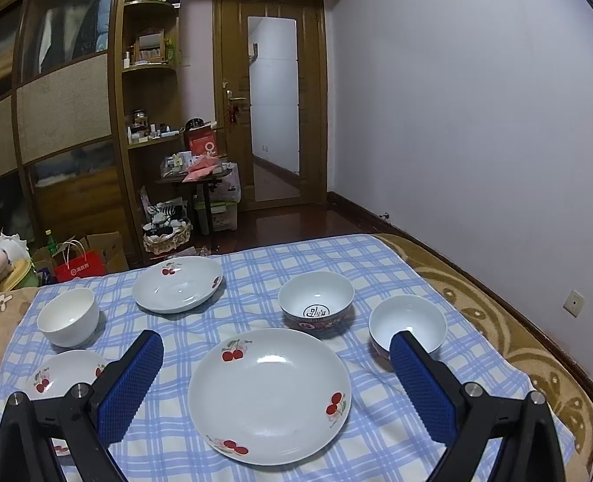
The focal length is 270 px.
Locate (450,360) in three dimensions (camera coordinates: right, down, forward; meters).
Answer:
(0.222, 0.164, 0.306)

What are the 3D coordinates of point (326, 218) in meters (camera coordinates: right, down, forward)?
(0.240, -0.182, 2.119)

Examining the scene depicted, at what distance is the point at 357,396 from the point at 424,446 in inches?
4.06

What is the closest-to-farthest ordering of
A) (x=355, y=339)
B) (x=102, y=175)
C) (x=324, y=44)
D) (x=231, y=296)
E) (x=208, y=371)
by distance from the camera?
(x=208, y=371) < (x=355, y=339) < (x=231, y=296) < (x=102, y=175) < (x=324, y=44)

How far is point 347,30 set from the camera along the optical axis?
1592mm

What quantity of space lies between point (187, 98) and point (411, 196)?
5.435 ft

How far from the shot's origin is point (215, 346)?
1.045 ft

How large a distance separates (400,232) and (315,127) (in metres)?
1.13

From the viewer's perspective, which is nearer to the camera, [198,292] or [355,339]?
[355,339]

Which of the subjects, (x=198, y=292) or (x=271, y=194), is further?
(x=271, y=194)

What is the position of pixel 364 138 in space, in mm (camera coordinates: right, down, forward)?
(503, -740, 1807)

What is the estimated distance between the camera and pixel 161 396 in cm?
26.9

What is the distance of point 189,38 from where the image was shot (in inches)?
56.55

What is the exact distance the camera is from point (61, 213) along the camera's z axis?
1138 millimetres

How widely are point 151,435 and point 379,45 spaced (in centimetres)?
202.8

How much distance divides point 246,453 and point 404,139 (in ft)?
5.39

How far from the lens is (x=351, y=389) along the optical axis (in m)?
0.26

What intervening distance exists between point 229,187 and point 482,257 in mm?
1494

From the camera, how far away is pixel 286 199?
7.510ft

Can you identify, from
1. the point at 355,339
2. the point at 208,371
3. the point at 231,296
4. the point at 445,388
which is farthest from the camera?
the point at 231,296

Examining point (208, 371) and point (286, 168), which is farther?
point (286, 168)

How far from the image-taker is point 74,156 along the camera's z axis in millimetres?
1099

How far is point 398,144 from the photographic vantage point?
150.2 cm
